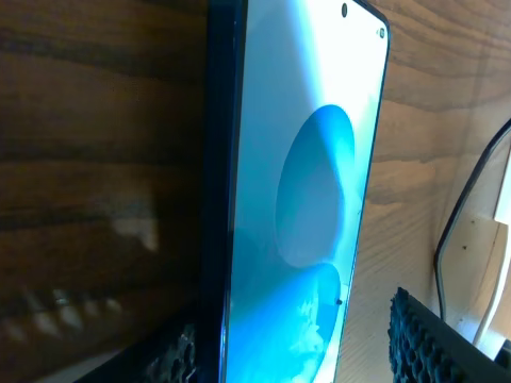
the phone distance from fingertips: 6.8 centimeters
